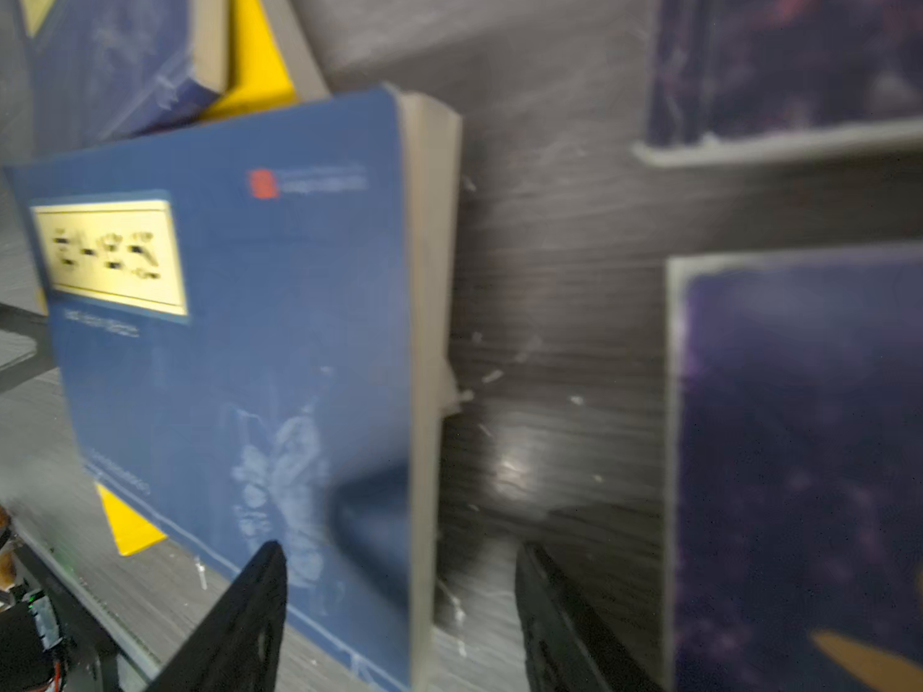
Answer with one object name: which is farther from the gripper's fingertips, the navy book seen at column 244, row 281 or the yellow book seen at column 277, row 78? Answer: The yellow book
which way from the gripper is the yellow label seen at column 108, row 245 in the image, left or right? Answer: Left
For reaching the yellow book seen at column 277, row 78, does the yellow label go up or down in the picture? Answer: Up
